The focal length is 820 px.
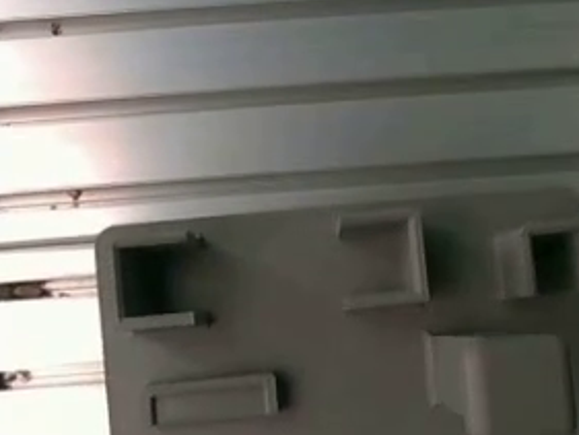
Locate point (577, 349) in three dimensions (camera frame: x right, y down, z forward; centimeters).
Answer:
(12.9, 5.9, 35.5)

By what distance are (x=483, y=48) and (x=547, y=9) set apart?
3.5 cm

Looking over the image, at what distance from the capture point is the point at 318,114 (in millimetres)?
377

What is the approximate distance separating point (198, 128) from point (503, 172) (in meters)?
0.14

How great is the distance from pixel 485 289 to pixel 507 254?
0.95 inches

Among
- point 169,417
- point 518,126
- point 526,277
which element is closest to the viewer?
point 526,277

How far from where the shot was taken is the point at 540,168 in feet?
1.22

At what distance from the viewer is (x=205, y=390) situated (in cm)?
34.7

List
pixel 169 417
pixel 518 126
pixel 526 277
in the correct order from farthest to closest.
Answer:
pixel 518 126 > pixel 169 417 > pixel 526 277

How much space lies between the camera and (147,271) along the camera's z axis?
35.6cm

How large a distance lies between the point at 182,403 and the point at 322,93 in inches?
5.99

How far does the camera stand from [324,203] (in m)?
0.37

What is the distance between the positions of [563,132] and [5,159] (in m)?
0.26

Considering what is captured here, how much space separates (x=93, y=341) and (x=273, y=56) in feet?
0.50

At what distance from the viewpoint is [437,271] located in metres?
0.36

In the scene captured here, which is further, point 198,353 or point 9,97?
point 9,97

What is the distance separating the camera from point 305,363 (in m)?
0.36

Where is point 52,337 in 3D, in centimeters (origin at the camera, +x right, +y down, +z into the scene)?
(-10.6, 5.4, 37.0)

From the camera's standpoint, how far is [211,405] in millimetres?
348

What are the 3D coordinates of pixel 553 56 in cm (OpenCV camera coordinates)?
(12.2, -7.4, 37.6)

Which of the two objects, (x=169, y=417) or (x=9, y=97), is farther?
(x=9, y=97)

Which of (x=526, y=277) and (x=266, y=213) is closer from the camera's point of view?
(x=526, y=277)

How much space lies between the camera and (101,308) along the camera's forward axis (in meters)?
0.37
